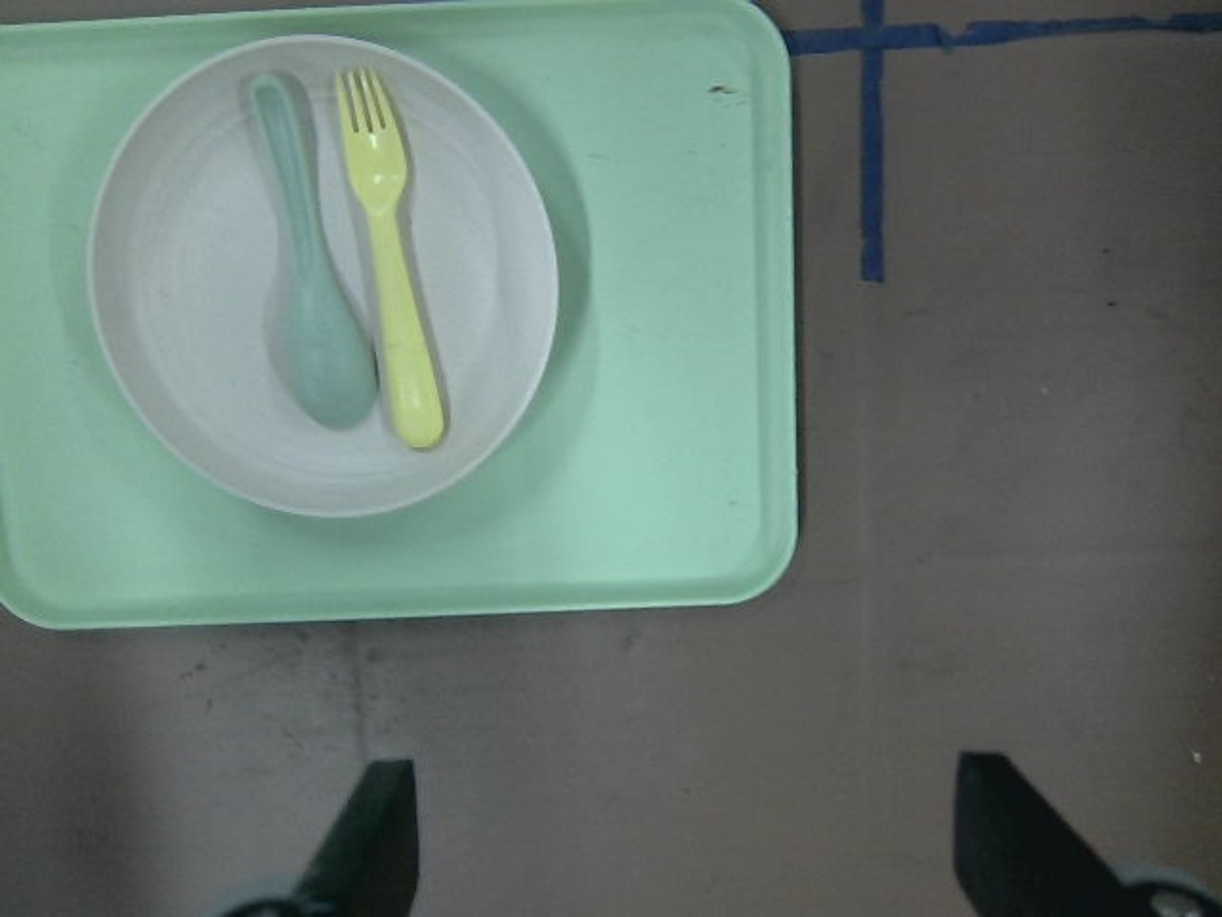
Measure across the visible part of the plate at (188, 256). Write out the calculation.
Real span ~ 19.5 cm
Edges: (90, 276), (556, 276)
Span in the image = 556 - 90 = 466 px
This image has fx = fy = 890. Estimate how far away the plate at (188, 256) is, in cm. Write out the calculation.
Distance from the camera = focal length * real span / span in the image = 890 * 19.5 / 466 = 37.2 cm
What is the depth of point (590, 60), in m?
0.381
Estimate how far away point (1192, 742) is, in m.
0.443
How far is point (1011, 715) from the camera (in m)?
0.439
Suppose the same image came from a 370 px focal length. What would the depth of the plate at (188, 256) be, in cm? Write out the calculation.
Distance from the camera = focal length * real span / span in the image = 370 * 19.5 / 466 = 15.5 cm
